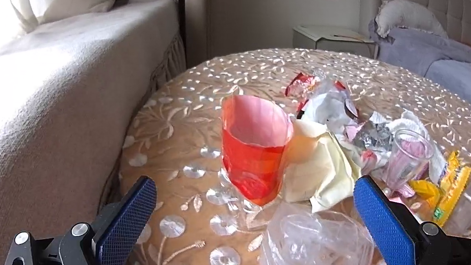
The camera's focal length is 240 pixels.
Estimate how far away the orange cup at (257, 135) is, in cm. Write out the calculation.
True size ≈ 8.4 cm
Edge pixels: (257, 97), (258, 204)
Size in pixels = √((258 - 257)² + (204 - 97)²) = 107 px
Distance from the camera = focal length × true size / size in pixels = 240 × 8.4 / 107 = 18.8 cm
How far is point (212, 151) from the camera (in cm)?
28.5
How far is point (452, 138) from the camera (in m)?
0.320
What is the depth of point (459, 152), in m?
0.287
